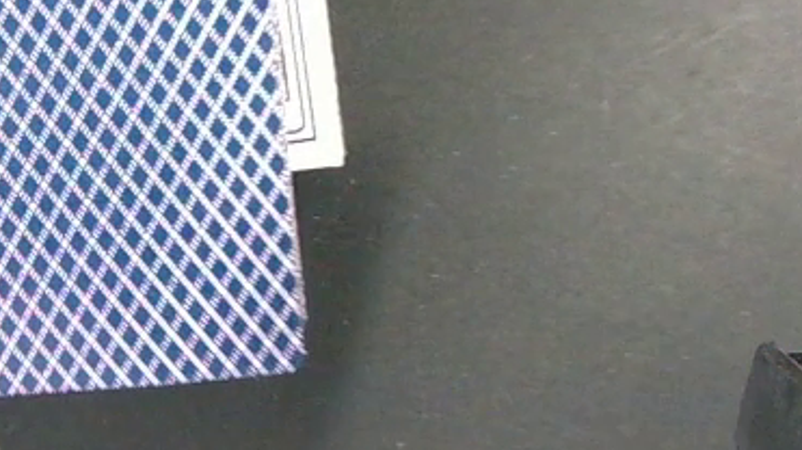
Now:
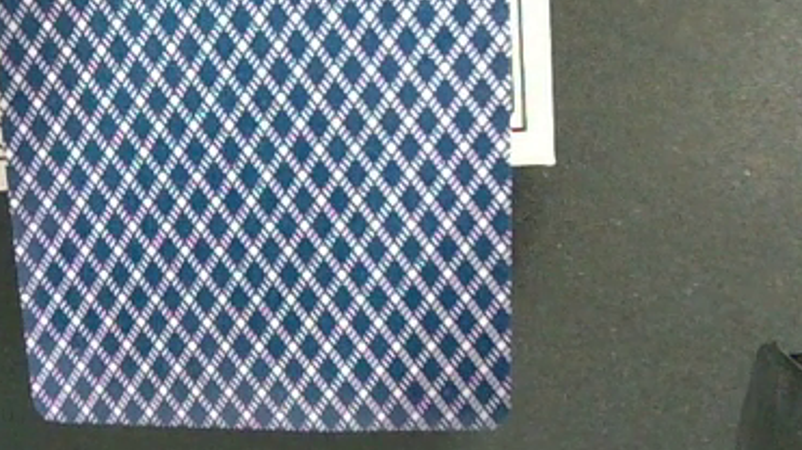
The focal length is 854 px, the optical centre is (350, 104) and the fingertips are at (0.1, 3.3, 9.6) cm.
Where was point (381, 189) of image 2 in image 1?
[187, 184]
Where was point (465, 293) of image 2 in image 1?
[259, 262]
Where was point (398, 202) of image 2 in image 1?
[201, 193]
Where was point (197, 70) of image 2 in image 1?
[39, 101]
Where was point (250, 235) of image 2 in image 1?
[88, 228]
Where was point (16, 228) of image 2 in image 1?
out of view
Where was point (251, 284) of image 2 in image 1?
[92, 268]
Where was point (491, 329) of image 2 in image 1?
[282, 290]
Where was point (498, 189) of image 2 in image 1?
[276, 178]
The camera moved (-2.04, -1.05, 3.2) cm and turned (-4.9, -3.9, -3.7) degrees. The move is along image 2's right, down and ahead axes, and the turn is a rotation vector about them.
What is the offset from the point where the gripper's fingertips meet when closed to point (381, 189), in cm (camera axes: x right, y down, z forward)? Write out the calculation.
Match in image 1: (187, 184)
Lens distortion: small
With the camera's turn undone = (187, 184) rotated by (4.9, 3.9, 3.7) degrees = (245, 102)
Shift in x = 245 - 381 = -136 px
Pixels from centre = 245 - 350 = -105 px
Depth = (focal length * move right - pixels from centre * move ahead) / shift = (854 * (-2.04) - (-105) * 3.2) / (-136) = (-1742.16 - (-336)) / (-136) = -1406.16 / (-136) = 10.3 cm
Right of the camera = (x - centre x) * depth / focal length = (381 - 350) * 10.3 / 854 = 0.4 cm
Down from the camera = (y - centre y) * depth / focal length = (189 - 104) * 10.3 / 854 = 1.0 cm
Offset = (right, down, depth) - fingertips = (0.4, 1.0, 10.3) - (0.1, 3.3, 9.6) = (0.3, -2.3, 0.7) cm
Between the fingers? no
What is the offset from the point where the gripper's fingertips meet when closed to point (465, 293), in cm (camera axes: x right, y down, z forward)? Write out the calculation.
Match in image 1: (259, 262)
Lens distortion: small
With the camera's turn undone = (259, 262) rotated by (4.9, 3.9, 3.7) degrees = (311, 183)
Shift in x = 311 - 465 = -154 px
Pixels from centre = 311 - 350 = -39 px
Depth = (focal length * move right - pixels from centre * move ahead) / shift = (854 * (-2.04) - (-39) * 3.2) / (-154) = (-1742.16 - (-124.8)) / (-154) = -1617.36 / (-154) = 10.5 cm
Right of the camera = (x - centre x) * depth / focal length = (465 - 350) * 10.5 / 854 = 1.4 cm
Down from the camera = (y - centre y) * depth / focal length = (293 - 104) * 10.5 / 854 = 2.3 cm
Offset = (right, down, depth) - fingertips = (1.4, 2.3, 10.5) - (0.1, 3.3, 9.6) = (1.3, -1.0, 0.9) cm
Between the fingers? maybe
